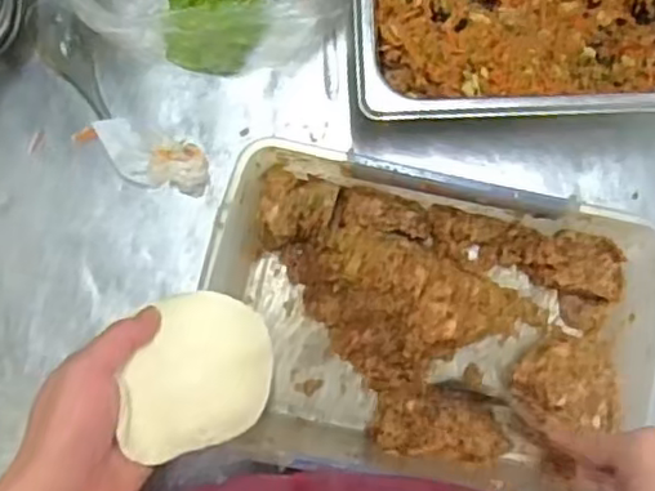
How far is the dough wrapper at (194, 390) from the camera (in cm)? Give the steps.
Endpoints: (194, 292), (194, 452)
Actual size: about 9.6 cm
Apparent size = 452 - 292 = 160 px
Focal length: about 760 px
Depth = focal length * actual size / apparent size = 760 * 9.6 / 160 = 45.6 cm
